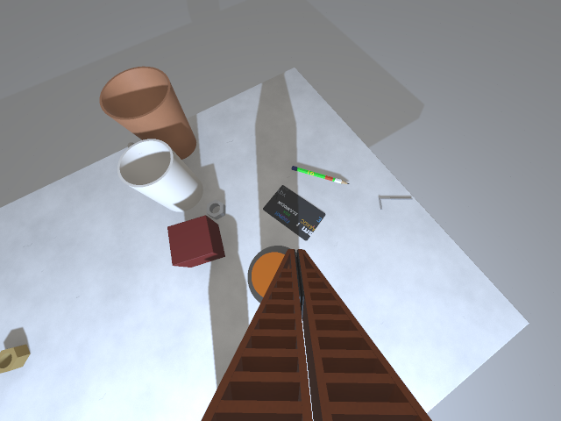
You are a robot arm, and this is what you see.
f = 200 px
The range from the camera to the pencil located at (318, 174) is 32.4 centimeters.
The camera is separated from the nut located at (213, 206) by 31.3 centimeters.
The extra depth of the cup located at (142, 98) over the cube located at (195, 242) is 5.1 centimeters.
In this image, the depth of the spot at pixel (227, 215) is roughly 31.3 centimeters.
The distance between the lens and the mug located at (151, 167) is 28.8 centimeters.
